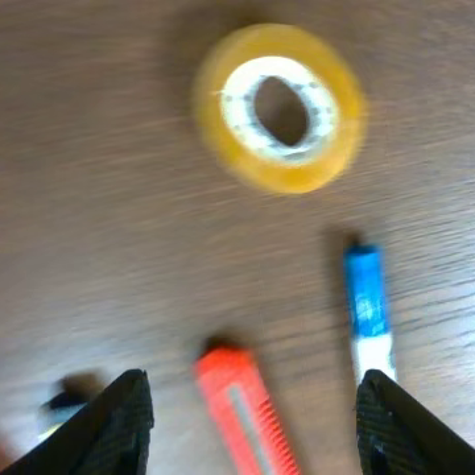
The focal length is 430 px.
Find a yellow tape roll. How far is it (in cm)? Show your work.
Pixel: (268, 50)
Opposite edges: (217, 45), (342, 170)
Apparent size = sqrt((342 - 217)^2 + (170 - 45)^2) = 177 px
Real size: about 6.0 cm
Depth = focal length * real size / apparent size = 430 * 6.0 / 177 = 14.6 cm
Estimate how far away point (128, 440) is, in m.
0.080
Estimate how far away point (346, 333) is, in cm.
19.6
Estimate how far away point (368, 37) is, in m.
0.156
